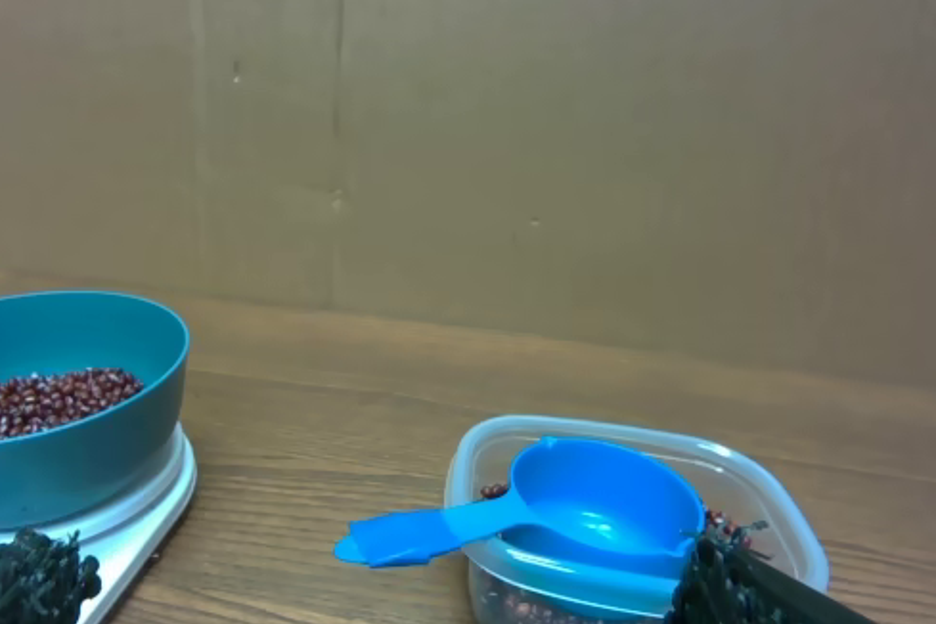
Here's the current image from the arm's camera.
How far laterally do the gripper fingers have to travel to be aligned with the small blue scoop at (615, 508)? right by 11.9 cm
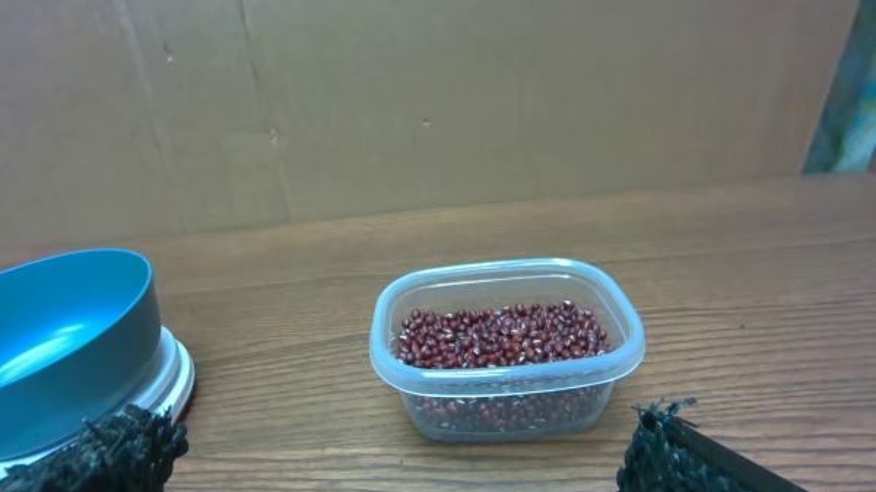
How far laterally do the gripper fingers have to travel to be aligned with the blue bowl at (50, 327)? left by 28.1 cm
